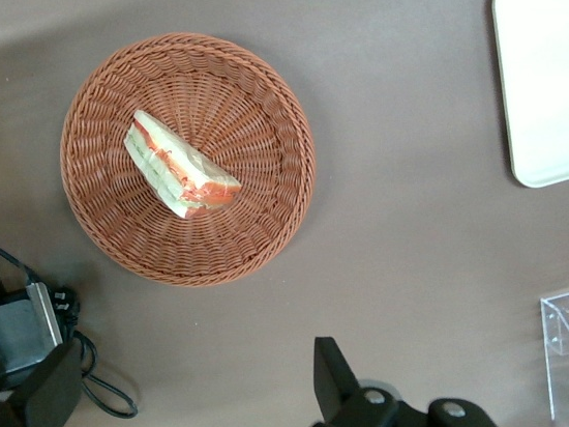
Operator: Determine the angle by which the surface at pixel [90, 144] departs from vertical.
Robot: 29°
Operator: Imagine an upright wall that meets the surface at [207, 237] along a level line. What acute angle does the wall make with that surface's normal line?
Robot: 9°
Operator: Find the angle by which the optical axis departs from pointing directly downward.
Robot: 17°
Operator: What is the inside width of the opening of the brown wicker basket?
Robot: 27.5 cm
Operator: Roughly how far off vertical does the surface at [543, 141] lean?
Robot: 90°
